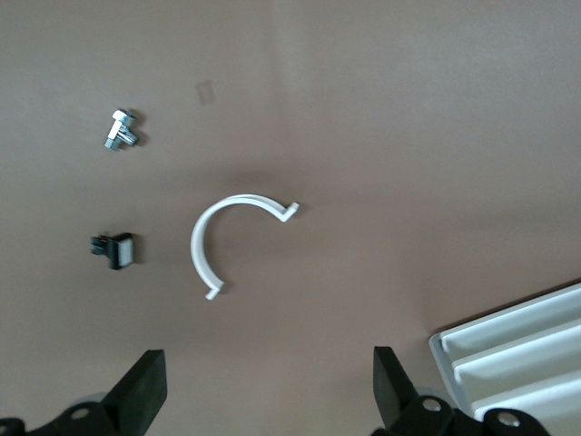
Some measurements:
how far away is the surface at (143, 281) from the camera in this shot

56.0 cm.

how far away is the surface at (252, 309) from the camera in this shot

55.4 cm.

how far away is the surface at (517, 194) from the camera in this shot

46.4 cm.

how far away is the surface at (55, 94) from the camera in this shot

48.9 cm.

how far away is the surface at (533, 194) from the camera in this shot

46.2 cm.

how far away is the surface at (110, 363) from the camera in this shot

61.4 cm.

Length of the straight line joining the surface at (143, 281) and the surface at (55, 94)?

29.7 cm.

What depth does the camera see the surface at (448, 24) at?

41.7 cm.

